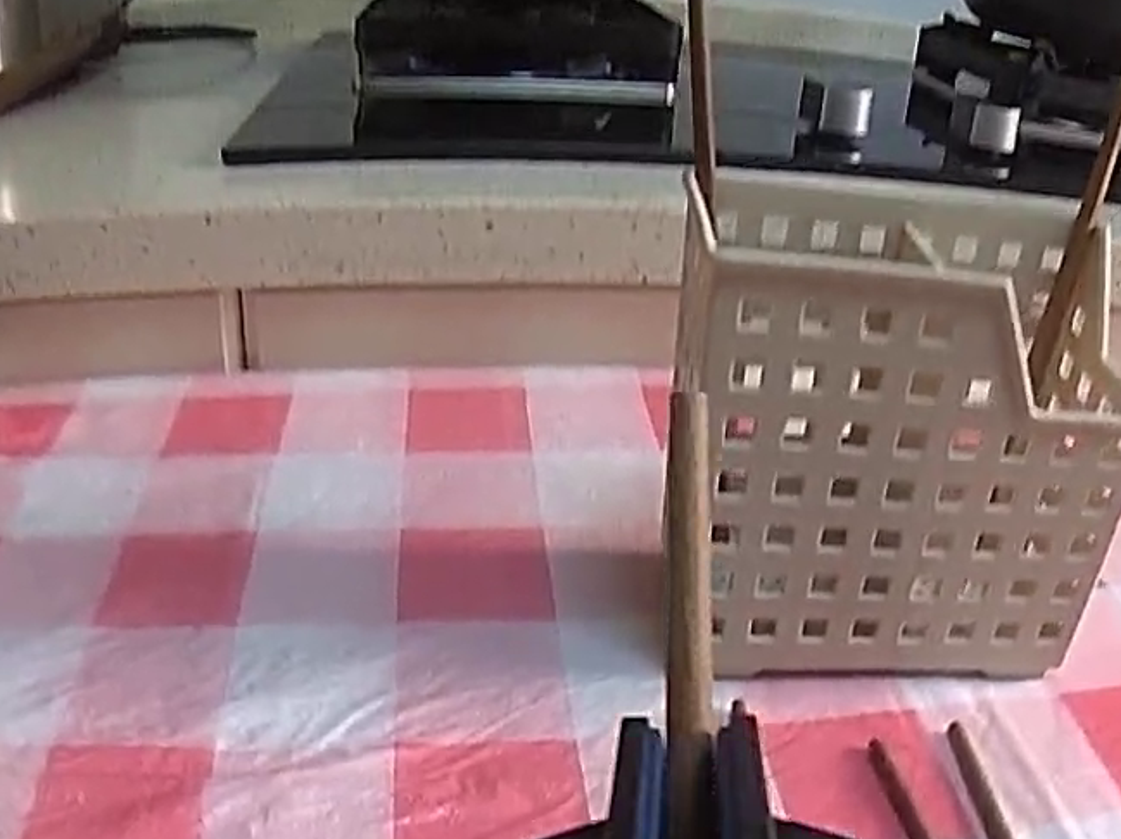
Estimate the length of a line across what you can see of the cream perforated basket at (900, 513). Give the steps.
Actual size ≈ 16.4 cm
Edge pixels: (918, 190), (918, 672)
Apparent size = 672 − 190 = 482 px
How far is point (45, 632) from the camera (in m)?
0.329
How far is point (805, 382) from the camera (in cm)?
29.8
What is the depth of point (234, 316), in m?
0.486
